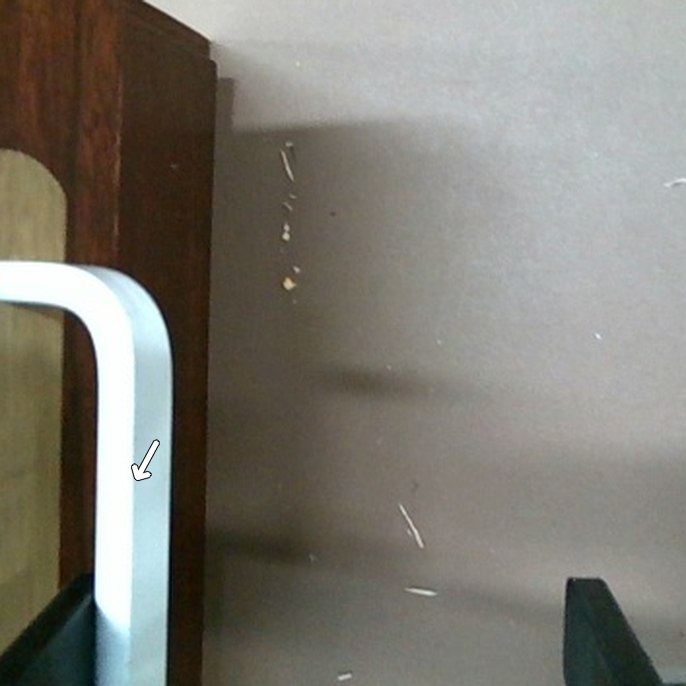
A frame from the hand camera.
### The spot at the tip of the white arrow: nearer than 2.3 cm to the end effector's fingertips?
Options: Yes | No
No

